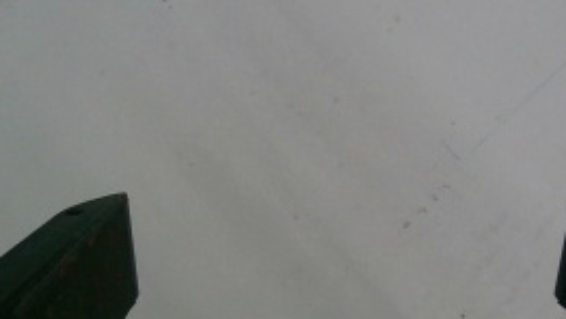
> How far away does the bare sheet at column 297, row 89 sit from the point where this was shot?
~246 millimeters
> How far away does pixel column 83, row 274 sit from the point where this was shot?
~72 millimeters
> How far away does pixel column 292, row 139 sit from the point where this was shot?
~242 millimeters
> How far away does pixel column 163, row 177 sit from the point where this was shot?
~236 millimeters
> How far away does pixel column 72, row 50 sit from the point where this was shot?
~244 millimeters
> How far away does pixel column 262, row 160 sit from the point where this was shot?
~239 millimeters
